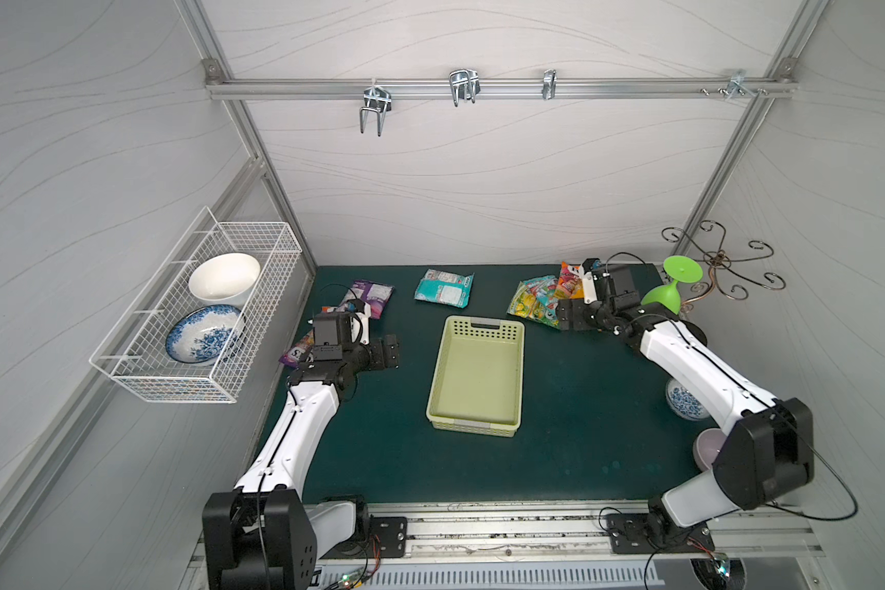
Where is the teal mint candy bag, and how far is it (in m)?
(453, 289), 1.156 m
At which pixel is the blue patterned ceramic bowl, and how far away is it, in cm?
(204, 335), 66.6 cm
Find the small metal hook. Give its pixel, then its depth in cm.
(549, 85), 81.0 cm
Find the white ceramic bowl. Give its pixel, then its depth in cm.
(221, 277), 77.9 cm
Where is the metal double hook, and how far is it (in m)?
(376, 99), 0.805 m
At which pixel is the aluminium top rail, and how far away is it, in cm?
(715, 87), 82.2 cm
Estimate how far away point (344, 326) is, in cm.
66.6
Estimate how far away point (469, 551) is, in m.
0.739
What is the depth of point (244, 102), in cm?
86.0
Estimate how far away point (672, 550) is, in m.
0.735
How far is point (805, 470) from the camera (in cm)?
46.0
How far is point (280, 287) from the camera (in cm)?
74.7
